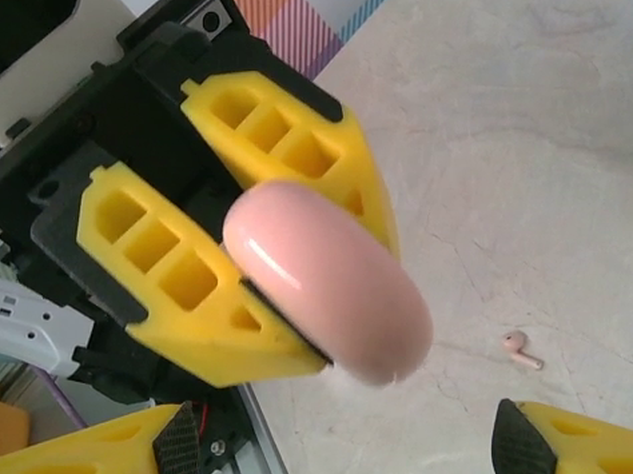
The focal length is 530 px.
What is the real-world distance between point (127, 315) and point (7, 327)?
15.32 inches

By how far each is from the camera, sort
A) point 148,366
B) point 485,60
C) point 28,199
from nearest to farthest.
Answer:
1. point 28,199
2. point 148,366
3. point 485,60

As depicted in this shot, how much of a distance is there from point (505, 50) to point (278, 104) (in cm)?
45.3

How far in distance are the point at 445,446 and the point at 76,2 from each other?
0.345 m

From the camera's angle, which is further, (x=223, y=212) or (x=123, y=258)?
(x=223, y=212)

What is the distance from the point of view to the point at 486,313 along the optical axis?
0.392 m

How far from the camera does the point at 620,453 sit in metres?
0.068

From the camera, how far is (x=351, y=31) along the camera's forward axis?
2.495 ft

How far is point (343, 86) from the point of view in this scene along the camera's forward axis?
2.145ft

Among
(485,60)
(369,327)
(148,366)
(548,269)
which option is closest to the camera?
(369,327)

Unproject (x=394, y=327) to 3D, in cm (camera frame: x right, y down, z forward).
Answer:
(1.4, 1.6, 9.1)

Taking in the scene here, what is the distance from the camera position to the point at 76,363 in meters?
0.445

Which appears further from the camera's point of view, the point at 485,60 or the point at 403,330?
the point at 485,60

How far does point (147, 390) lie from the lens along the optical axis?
0.488 m

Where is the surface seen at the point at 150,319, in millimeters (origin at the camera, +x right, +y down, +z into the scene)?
(-34, 17, 109)

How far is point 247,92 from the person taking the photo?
0.127 metres

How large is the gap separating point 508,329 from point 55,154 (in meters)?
0.328

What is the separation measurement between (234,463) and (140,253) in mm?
424

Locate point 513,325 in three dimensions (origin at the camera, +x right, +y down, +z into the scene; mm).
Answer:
(142, 64, 373)

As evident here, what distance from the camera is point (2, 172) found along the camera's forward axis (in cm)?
13.3

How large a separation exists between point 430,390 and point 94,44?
0.334m

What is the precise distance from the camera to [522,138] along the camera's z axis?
1.453 ft

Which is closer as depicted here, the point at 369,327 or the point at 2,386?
the point at 369,327
